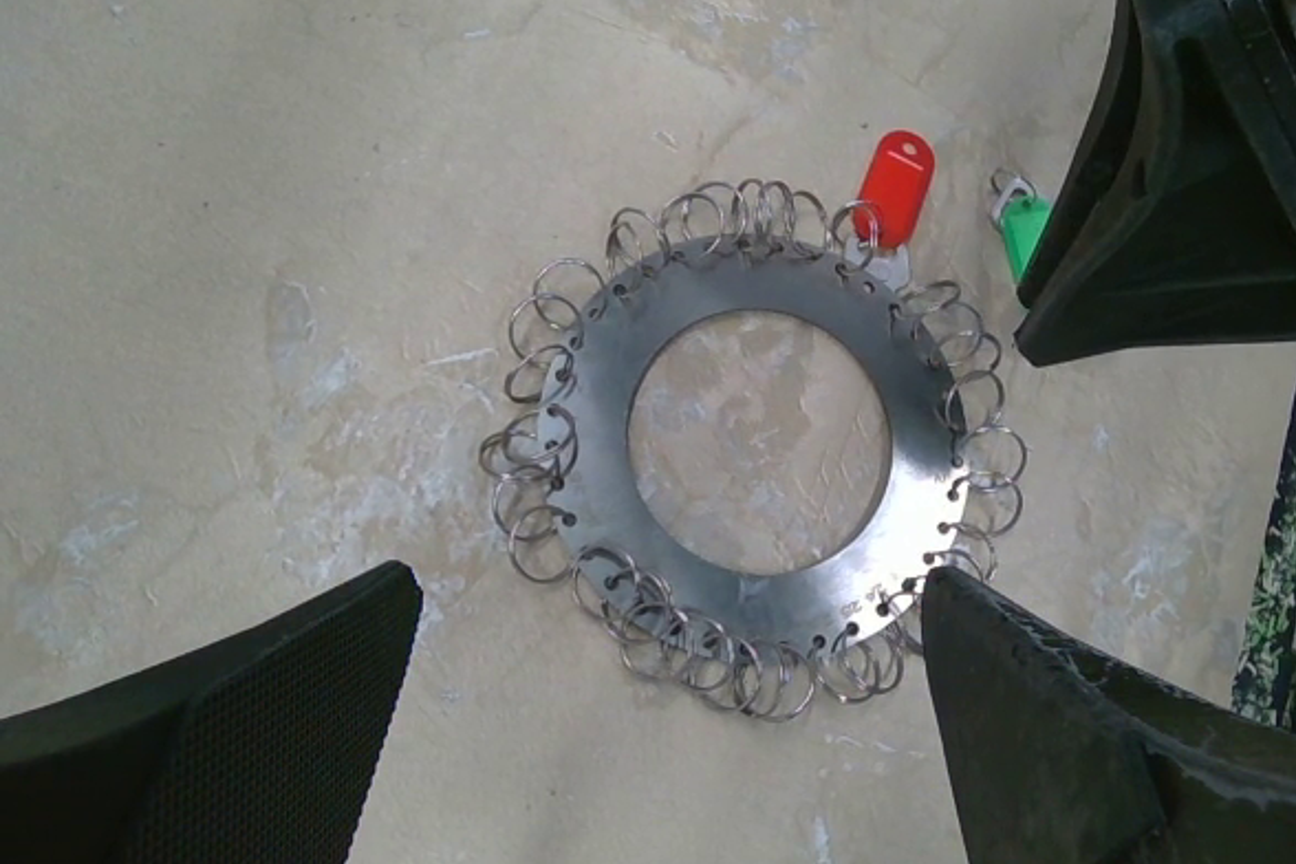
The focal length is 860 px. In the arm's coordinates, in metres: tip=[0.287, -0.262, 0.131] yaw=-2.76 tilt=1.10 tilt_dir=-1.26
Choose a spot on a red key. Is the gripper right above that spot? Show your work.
Red key: at (904, 162)
Where the gripper would land: (630, 625)
Gap right in the image ≈ 0.093 m
Gap up in the image ≈ 0.163 m
Image right, in the arm's axes = (cos(yaw), sin(yaw)) = (cos(-2.76), sin(-2.76)) = (-0.928, -0.372)
Image up, in the arm's axes = (-sin(yaw), cos(yaw)) = (0.372, -0.928)
Move = gap right × image right + gap up × image up = 0.093 × (-0.928, -0.372) + 0.163 × (0.372, -0.928) = (-0.026, -0.186) m
New position = tip + move = (0.287, -0.262) + (-0.026, -0.186) = (0.261, -0.448) m
Length of the move = √((-0.026)² + (-0.186)²) = 0.188 m
Lined up (within 0.02 m)? 0.188 ≥ 0.02, so no
